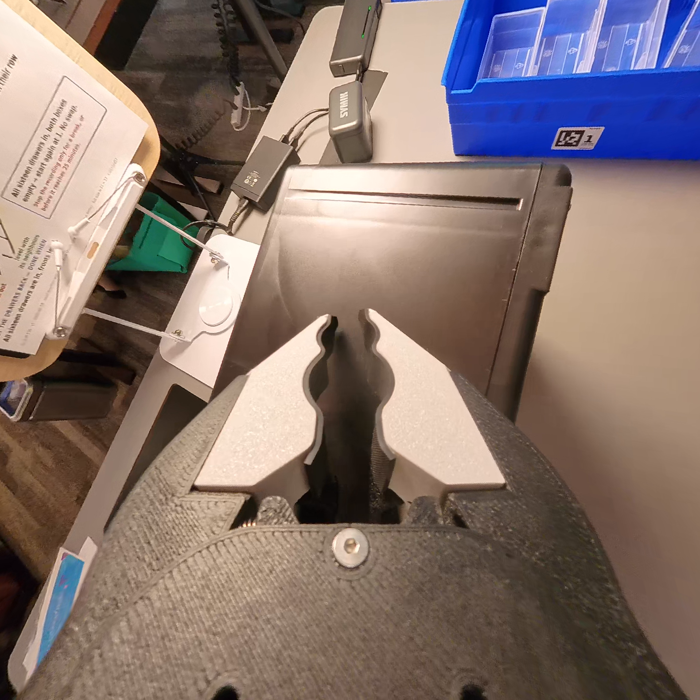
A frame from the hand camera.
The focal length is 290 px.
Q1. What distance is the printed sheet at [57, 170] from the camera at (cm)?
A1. The printed sheet at [57, 170] sits about 28.8 centimetres away.

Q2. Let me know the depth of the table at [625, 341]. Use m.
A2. I'd estimate 0.294 metres.

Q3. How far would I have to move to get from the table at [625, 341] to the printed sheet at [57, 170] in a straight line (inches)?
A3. Roughly 23.1 inches in a straight line.

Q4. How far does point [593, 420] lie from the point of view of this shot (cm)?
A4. Point [593, 420] sits about 29.1 centimetres away.

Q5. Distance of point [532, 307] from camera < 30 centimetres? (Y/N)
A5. Y.

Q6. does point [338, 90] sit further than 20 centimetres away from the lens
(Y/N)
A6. Y.

